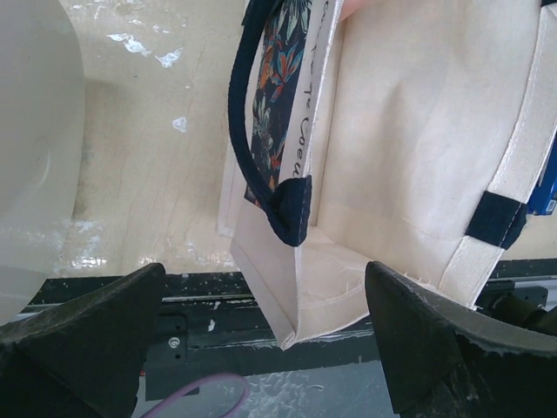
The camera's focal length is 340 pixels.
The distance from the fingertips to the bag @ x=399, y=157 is two hundred thirty-three millimetres.
